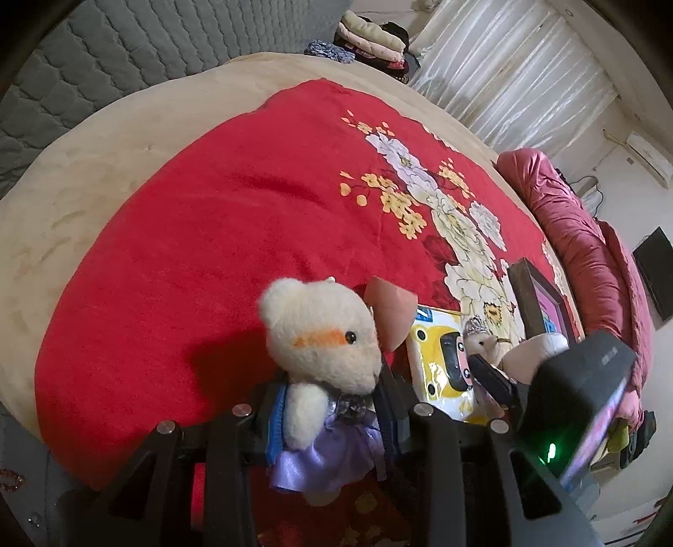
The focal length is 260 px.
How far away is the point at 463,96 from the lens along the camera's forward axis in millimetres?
1810

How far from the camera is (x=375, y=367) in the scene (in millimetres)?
96

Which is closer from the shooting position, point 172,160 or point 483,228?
point 172,160

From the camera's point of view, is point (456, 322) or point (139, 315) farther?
point (456, 322)

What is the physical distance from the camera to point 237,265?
0.15m

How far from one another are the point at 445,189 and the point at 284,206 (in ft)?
1.10

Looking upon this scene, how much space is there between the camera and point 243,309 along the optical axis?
142 millimetres

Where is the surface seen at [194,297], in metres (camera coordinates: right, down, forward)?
(-0.078, 0.002, 0.130)

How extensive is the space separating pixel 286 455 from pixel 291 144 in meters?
0.28

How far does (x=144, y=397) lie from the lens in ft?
0.30

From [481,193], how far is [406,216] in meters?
0.36

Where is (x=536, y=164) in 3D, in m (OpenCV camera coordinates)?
(0.918, -0.590, 0.790)

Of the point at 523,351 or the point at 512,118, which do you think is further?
the point at 512,118

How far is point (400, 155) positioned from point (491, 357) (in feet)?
1.15

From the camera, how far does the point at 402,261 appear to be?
233 mm

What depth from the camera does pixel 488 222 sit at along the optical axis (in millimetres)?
428

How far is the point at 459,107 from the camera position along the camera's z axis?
1.93 m
